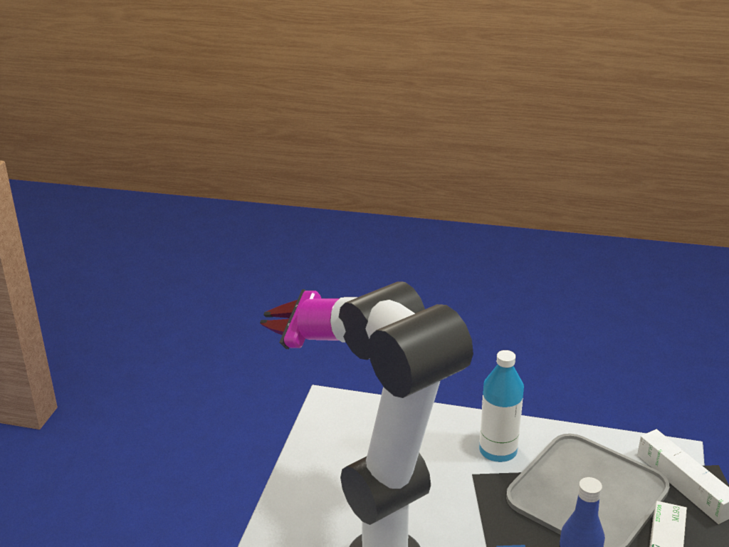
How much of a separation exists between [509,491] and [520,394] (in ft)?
0.527

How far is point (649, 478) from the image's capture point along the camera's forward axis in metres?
1.670

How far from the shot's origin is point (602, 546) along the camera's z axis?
1370mm

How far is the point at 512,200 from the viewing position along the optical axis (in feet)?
13.020

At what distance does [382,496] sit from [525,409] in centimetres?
175.0

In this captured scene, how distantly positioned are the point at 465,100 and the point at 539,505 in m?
2.414

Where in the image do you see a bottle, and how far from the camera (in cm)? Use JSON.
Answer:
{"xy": [501, 410], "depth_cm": 165.3}

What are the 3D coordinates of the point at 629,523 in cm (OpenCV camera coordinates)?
(42.5, 39.9, 158.3)

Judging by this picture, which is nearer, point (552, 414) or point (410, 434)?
point (410, 434)

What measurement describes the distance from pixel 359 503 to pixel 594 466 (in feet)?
1.649

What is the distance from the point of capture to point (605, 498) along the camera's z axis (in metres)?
1.631

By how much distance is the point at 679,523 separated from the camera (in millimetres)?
1535

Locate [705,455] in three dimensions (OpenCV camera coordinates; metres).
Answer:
(0.984, 0.525, 2.855)

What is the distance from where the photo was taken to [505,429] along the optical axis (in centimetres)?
167.5

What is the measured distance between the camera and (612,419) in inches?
117.83

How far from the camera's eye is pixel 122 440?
292.5cm

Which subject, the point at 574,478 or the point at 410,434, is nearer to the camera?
the point at 410,434

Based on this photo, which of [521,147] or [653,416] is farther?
[521,147]
